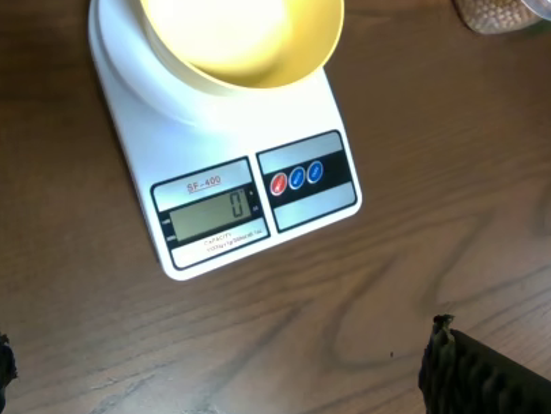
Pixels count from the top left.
Prompt: Can you tell how far the point at (270, 213) is from the camera?
A) 295 millimetres
B) 633 millimetres
Response: A) 295 millimetres

Prompt: Please report the distance between the lens and the point at (64, 170).
A) 259 millimetres
B) 177 millimetres
Response: A) 259 millimetres

Prompt: Can you tell how far the point at (440, 127) is from the camera?
A) 389 millimetres
B) 759 millimetres
Response: A) 389 millimetres

Prompt: Is the camera more than 690 millimetres away from the point at (393, 232)?
A) No
B) Yes
Response: A) No

